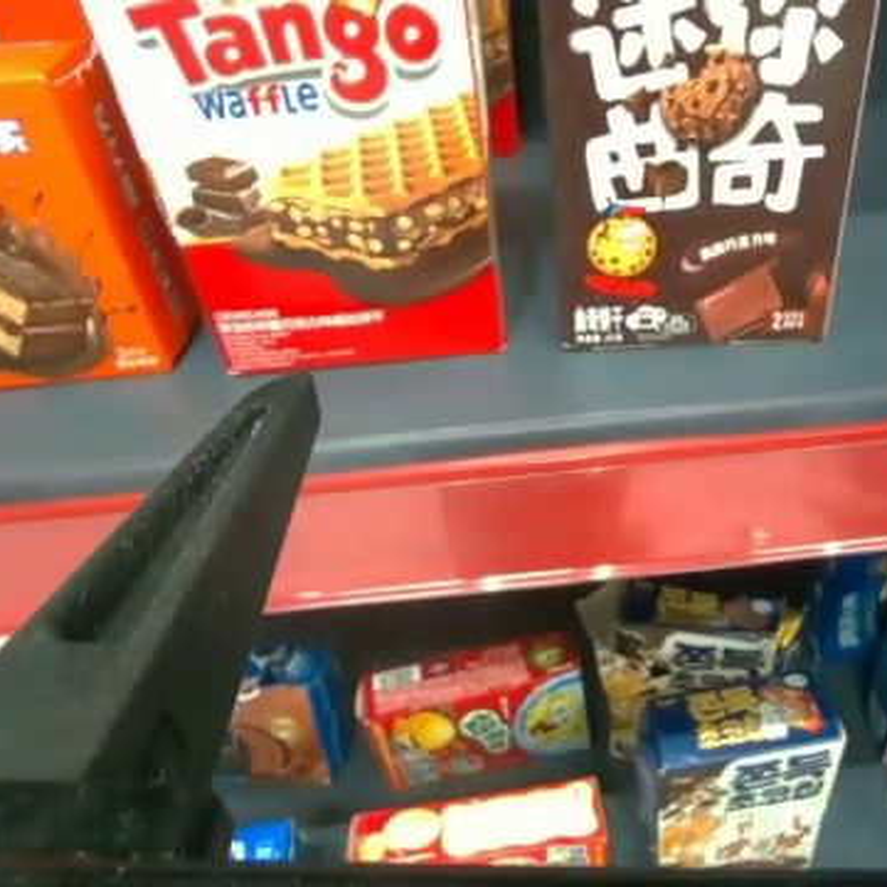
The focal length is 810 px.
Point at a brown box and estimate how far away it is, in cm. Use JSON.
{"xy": [703, 161], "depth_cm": 22.9}
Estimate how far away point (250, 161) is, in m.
0.218
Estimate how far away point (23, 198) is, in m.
0.231
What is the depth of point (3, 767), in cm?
6.4
